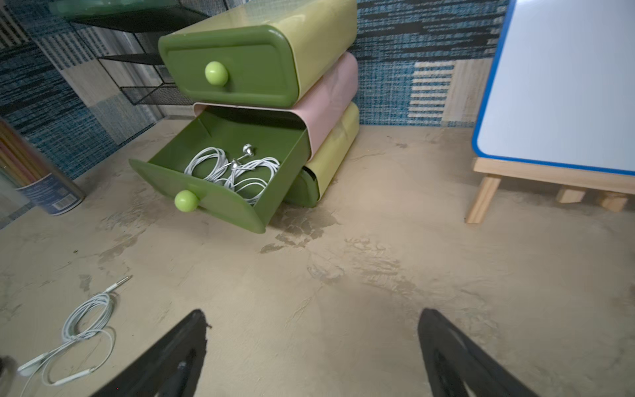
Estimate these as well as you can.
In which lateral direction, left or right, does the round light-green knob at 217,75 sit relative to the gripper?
The answer is left.

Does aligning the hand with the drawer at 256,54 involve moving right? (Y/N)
N

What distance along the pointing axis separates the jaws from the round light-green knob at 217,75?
22.4 centimetres forward.

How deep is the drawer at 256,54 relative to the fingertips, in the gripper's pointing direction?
The drawer at 256,54: 20.7 centimetres.

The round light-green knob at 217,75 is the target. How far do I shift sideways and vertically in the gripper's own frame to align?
Move 11.4 centimetres left and 9.0 centimetres up.

